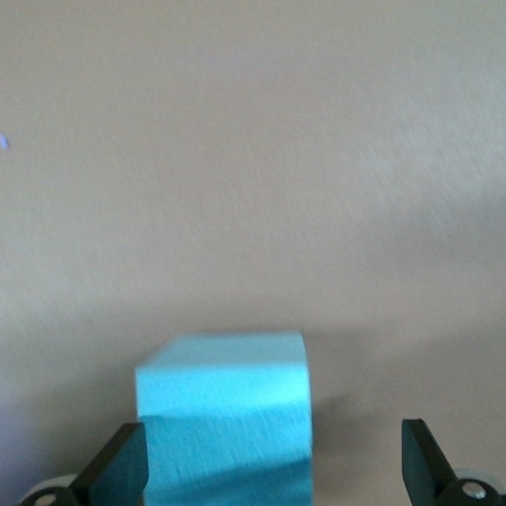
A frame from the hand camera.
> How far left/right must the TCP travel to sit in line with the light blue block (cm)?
Left 1.6 cm.
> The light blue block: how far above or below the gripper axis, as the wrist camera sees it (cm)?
Up 1.3 cm.
